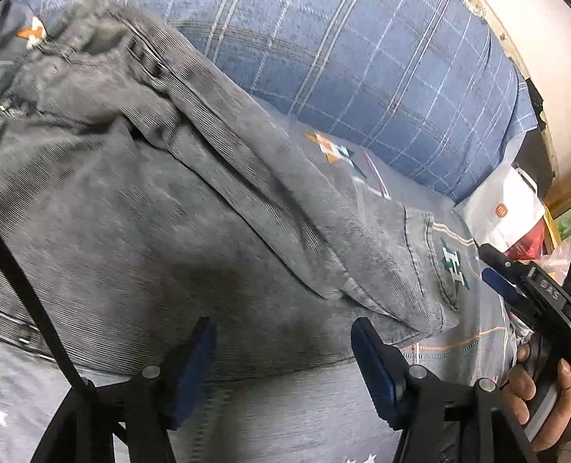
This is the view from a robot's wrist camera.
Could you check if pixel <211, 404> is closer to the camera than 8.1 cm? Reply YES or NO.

NO.

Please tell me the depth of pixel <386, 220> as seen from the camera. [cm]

29.2 cm.

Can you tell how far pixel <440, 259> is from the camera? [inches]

12.7 in.

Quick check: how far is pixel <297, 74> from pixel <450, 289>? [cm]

38.2 cm.

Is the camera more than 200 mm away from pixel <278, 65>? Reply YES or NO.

YES.

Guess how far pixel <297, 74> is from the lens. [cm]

33.5 cm.

